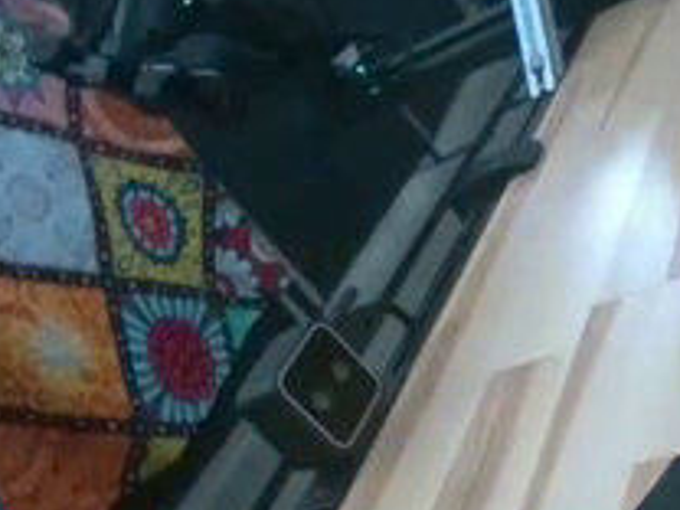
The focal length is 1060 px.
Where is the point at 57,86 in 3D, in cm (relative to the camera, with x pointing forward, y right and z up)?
(260.4, -59.6, 36.9)

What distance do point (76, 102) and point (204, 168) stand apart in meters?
0.344

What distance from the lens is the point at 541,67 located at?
2.320ft

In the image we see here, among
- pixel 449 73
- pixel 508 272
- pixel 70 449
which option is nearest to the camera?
pixel 508 272

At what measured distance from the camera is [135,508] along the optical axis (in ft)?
7.631

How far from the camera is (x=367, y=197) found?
3007mm

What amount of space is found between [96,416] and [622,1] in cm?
180.7

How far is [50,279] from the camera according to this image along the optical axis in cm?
240.2

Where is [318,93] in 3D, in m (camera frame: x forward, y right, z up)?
(0.915, -0.012, 0.133)

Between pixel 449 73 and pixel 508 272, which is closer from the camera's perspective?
pixel 508 272

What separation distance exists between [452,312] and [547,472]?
0.159m

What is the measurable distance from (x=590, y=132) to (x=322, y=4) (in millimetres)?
368

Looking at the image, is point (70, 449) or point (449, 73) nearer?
point (449, 73)

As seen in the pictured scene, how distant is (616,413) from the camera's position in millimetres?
358

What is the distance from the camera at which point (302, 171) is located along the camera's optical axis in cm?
293.1

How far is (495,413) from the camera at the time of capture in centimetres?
41.0

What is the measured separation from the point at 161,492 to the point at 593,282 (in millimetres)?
2051

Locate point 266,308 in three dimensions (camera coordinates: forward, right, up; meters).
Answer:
(2.801, -0.168, -0.138)

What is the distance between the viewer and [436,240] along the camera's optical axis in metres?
0.594

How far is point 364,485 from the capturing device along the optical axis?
1.408 ft

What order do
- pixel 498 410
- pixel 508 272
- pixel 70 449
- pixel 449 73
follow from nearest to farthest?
pixel 498 410, pixel 508 272, pixel 449 73, pixel 70 449

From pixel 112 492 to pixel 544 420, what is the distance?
6.670ft
